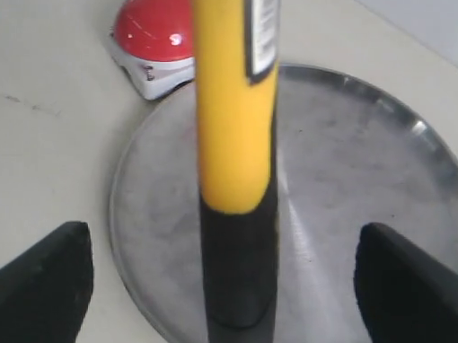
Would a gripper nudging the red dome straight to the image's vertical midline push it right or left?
right
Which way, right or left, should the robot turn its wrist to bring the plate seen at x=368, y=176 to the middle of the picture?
right
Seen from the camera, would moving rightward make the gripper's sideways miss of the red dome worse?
yes
